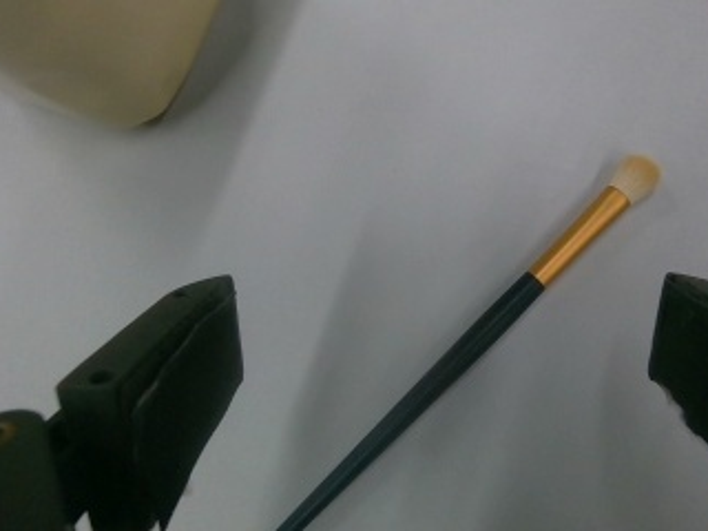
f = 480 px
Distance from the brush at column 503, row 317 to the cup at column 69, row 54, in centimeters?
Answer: I'd say 13.0 cm.
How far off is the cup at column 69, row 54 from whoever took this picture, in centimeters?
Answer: I'd estimate 12.0 cm.
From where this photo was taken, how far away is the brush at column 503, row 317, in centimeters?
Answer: It's 13.7 cm away.
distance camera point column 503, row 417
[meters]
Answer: 0.138 m.
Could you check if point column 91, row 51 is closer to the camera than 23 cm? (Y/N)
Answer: Y
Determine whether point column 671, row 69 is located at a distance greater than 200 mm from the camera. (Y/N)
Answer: N
